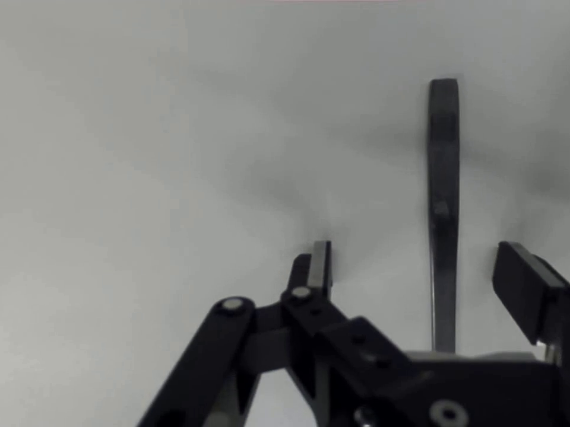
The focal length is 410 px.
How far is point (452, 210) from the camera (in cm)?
16.0
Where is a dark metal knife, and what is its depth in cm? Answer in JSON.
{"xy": [445, 196], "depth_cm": 15.9}
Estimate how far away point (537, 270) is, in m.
0.131
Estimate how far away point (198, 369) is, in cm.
9.0
